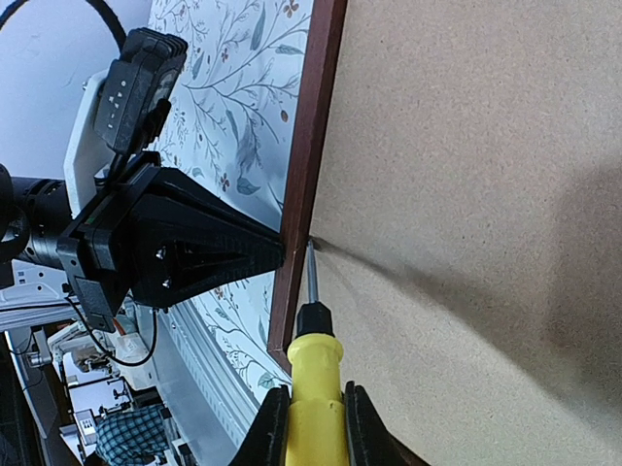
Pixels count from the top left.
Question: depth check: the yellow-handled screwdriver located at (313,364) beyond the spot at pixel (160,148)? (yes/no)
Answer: No.

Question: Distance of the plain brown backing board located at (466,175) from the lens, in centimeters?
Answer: Roughly 10.2cm.

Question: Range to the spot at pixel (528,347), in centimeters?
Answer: Roughly 9.1cm.

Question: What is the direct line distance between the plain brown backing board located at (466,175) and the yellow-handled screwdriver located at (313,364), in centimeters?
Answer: Roughly 7.9cm.

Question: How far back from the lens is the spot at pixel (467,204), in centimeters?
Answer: Roughly 10.3cm.

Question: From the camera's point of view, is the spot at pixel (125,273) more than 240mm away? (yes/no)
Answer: No.

